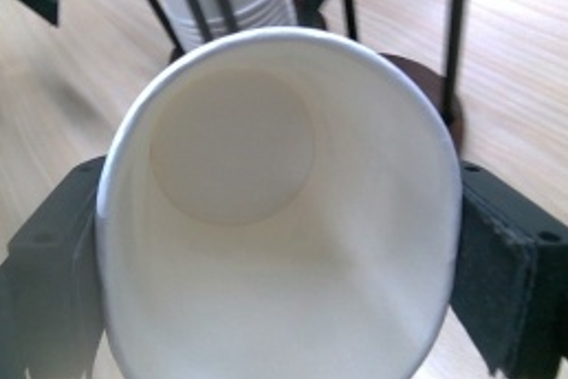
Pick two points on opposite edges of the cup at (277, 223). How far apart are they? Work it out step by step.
Actual span ≈ 6.0 cm
Opposite edges: (97, 223), (459, 223)
Apparent span = 459 − 97 = 362 px
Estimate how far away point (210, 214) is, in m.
0.143
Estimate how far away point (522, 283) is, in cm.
6.7
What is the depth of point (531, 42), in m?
0.258
